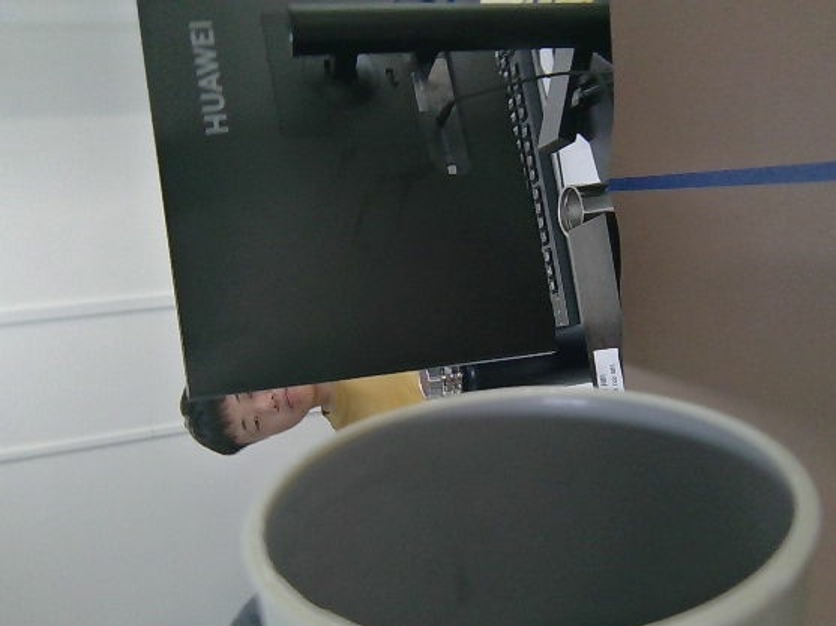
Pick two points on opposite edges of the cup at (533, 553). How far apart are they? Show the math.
Physical span ≈ 9.6 cm
Edges: (245, 553), (811, 553)
Span in pixels = 811 − 245 = 566 px
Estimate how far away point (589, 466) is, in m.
0.150
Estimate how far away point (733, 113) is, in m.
0.432
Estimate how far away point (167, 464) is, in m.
2.269
